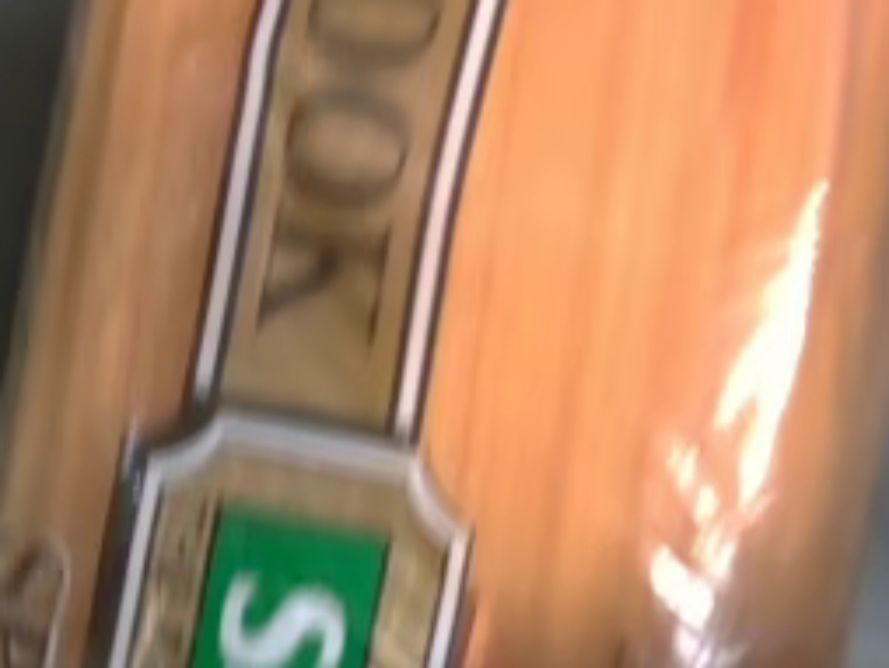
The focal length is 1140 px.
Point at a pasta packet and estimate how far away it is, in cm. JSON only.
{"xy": [453, 379], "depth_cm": 8.4}
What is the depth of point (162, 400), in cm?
8.6
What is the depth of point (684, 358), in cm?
8.2
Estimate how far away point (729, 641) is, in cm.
8.2
